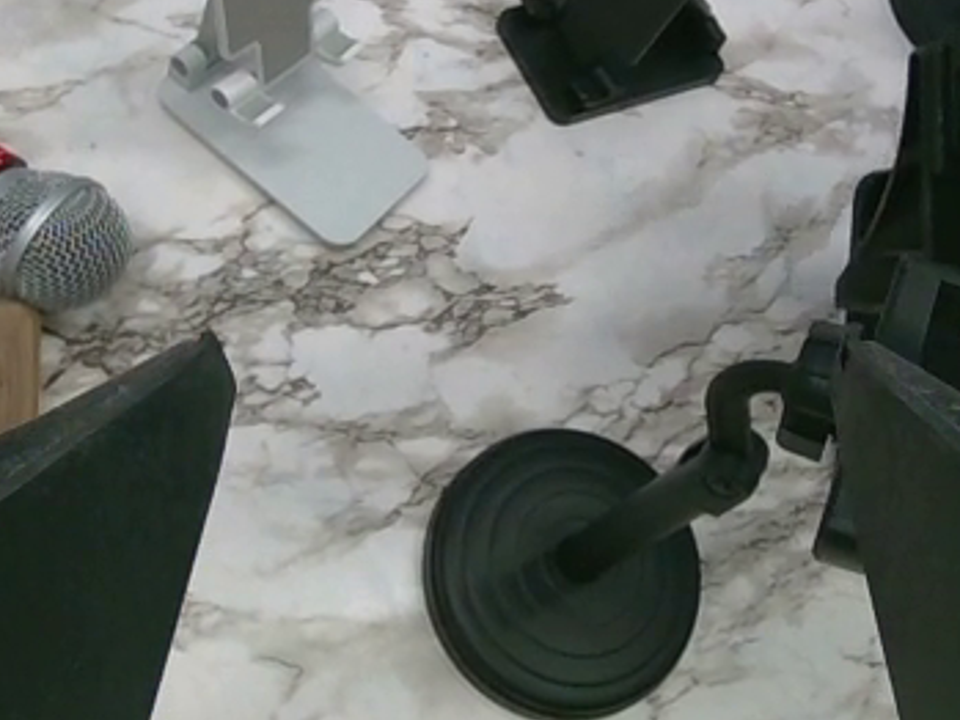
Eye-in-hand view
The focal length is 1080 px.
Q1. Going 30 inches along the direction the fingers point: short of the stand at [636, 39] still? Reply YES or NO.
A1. NO.

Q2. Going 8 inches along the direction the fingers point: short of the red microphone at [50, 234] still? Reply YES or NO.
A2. NO.

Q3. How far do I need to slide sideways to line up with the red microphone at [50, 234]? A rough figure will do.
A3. Left 7 inches.

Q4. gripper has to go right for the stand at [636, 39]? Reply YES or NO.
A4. YES.

